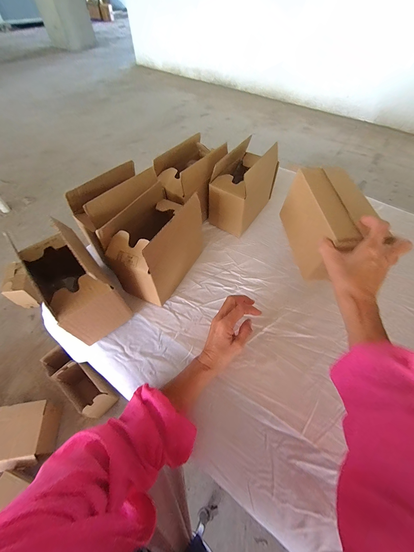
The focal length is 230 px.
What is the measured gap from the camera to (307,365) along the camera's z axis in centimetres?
40.0

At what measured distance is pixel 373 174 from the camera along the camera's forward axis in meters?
2.095

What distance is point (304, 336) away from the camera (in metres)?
0.429

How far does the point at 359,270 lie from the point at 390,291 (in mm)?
285

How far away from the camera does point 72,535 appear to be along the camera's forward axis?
20.7 centimetres

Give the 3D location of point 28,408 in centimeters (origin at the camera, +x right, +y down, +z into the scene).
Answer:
(-66.0, 48.9, 85.4)

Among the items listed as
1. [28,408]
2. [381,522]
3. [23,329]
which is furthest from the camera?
[23,329]

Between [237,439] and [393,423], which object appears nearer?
[393,423]

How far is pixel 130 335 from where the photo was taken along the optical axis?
1.438 feet

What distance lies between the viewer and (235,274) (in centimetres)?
51.6

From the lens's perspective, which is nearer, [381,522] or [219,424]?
[381,522]

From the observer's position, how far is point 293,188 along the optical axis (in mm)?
442

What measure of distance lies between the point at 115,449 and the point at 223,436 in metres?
0.154

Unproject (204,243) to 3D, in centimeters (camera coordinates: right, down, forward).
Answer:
(-0.6, -8.1, 56.5)

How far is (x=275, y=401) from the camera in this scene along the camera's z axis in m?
0.370

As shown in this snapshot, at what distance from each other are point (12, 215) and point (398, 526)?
2206 millimetres

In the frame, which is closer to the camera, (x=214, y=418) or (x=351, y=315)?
(x=351, y=315)

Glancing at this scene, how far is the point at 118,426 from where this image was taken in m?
0.321

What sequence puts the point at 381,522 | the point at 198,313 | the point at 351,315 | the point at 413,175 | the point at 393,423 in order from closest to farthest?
the point at 381,522, the point at 393,423, the point at 351,315, the point at 198,313, the point at 413,175

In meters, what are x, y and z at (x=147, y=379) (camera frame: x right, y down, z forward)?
(-0.103, 0.177, 0.396)

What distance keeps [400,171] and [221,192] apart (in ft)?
8.198

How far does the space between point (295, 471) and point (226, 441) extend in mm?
101

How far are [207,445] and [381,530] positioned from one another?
0.741ft
